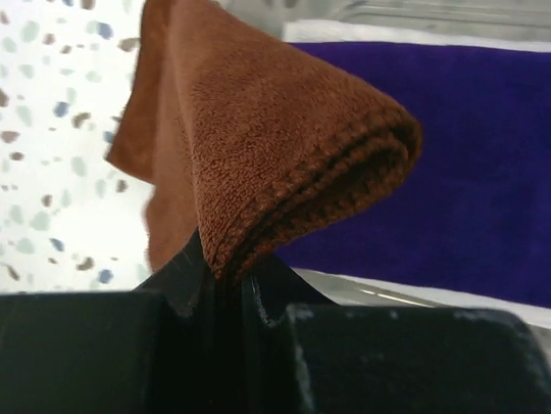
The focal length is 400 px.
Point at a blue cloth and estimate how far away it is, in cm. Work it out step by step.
Location: (465, 227)
Edges: (413, 284), (433, 46)
Span in pixels = √((433 - 413)² + (284 - 46)²) = 239 px
Actual span ≈ 15.4 cm
Depth = focal length × actual span / span in pixels = 400 × 15.4 / 239 = 25.8 cm
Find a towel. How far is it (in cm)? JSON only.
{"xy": [261, 145], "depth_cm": 10.1}
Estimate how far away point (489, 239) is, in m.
0.247
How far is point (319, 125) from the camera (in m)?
0.099
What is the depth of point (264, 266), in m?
0.093
